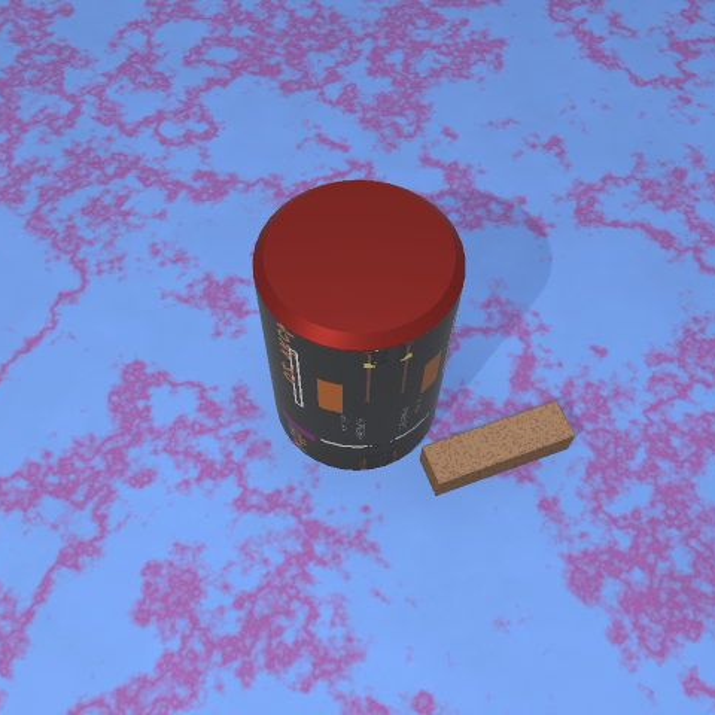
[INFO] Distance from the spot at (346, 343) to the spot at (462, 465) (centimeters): 10.3
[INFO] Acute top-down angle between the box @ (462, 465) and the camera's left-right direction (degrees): 20
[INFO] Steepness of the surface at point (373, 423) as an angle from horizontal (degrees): 90
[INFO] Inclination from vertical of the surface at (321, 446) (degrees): 0
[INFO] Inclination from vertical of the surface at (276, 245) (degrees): 90
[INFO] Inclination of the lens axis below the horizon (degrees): 60
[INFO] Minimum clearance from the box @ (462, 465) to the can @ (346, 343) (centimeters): 0.4
